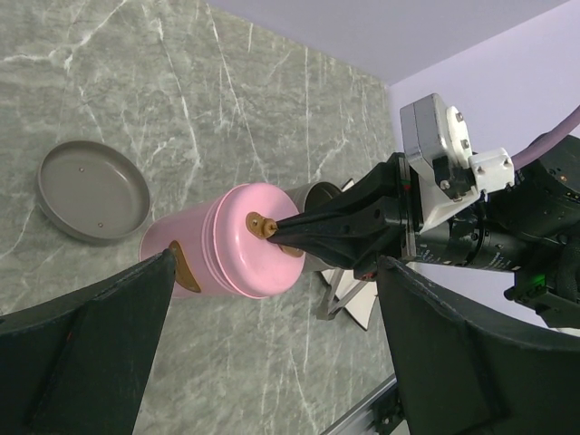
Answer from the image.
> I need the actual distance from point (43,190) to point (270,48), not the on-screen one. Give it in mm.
465 mm
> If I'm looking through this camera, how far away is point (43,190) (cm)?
34 cm
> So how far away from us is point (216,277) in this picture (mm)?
318 mm
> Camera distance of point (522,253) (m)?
0.27 m
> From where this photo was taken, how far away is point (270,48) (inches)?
25 in
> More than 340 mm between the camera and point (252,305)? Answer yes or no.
Yes
